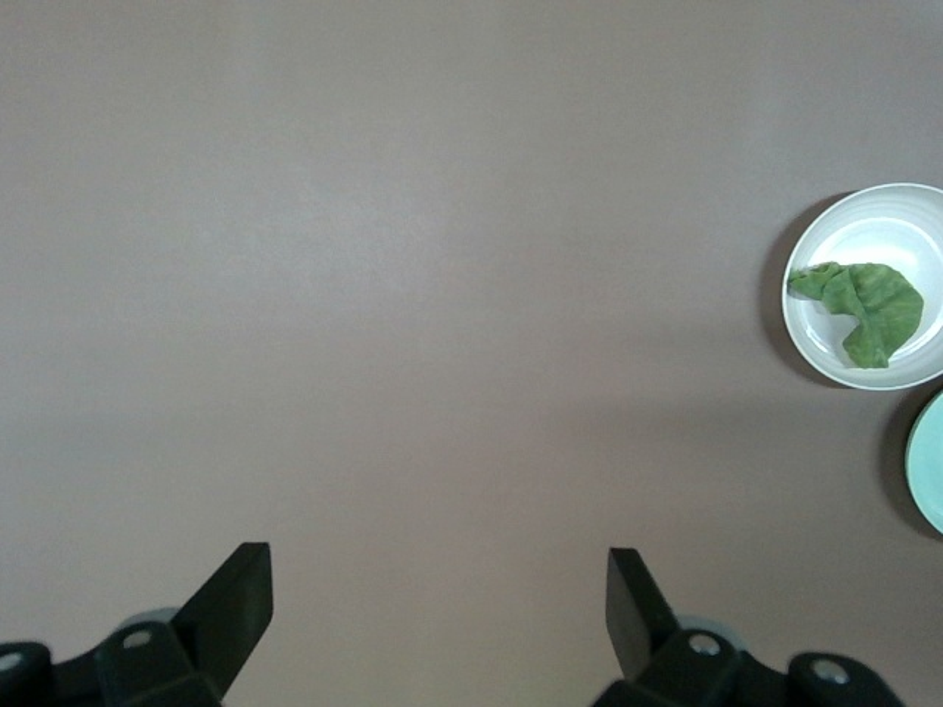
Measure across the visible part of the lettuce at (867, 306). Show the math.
Physical size ≈ 11.0 cm
Edges: (831, 263), (900, 345)
Size in the image = √((900 − 831)² + (345 − 263)²) = 107 px
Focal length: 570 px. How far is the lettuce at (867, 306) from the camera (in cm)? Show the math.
Distance from the camera = focal length × physical size ÷ size in the image = 570 × 11.0 ÷ 107 = 58.6 cm
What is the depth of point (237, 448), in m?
0.641
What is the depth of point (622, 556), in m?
0.142
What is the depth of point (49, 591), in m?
0.682
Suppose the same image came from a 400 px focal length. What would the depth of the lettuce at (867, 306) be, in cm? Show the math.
Distance from the camera = focal length × physical size ÷ size in the image = 400 × 11.0 ÷ 107 = 41.1 cm
